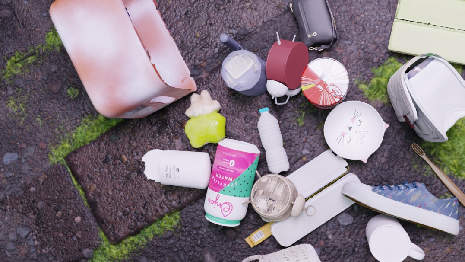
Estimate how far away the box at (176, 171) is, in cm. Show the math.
Opposite edges: (141, 160), (211, 165)
Actual span ≈ 14.8 cm
Span in the image = √((211 − 141)² + (165 − 160)²) = 70 px
Focal length ≈ 400 px
Distance from the camera = focal length × actual span ÷ span in the image = 400 × 14.8 ÷ 70 = 84.6 cm
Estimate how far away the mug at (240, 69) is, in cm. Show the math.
Opposite edges: (221, 34), (263, 93)
Actual span ≈ 14.6 cm
Span in the image = √((263 − 221)² + (93 − 34)²) = 72 px
Distance from the camera = focal length × actual span ÷ span in the image = 400 × 14.6 ÷ 72 = 81.1 cm
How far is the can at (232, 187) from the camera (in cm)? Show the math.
Opposite edges: (241, 140), (220, 225)
Actual span ≈ 17.8 cm
Span in the image = √((241 − 220)² + (225 − 140)²) = 88 px
Distance from the camera = focal length × actual span ÷ span in the image = 400 × 17.8 ÷ 88 = 80.9 cm
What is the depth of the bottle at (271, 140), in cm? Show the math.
Opposite edges: (263, 107), (280, 172)
Actual span ≈ 13.8 cm
Span in the image = √((280 − 263)² + (172 − 107)²) = 67 px
Distance from the camera = focal length × actual span ÷ span in the image = 400 × 13.8 ÷ 67 = 82.4 cm
